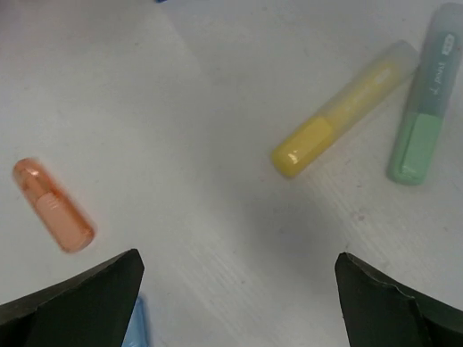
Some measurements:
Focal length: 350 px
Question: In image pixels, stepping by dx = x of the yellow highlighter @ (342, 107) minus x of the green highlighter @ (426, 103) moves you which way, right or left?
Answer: left

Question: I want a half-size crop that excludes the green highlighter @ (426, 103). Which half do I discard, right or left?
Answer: right

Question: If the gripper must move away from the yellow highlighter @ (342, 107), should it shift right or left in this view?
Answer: left

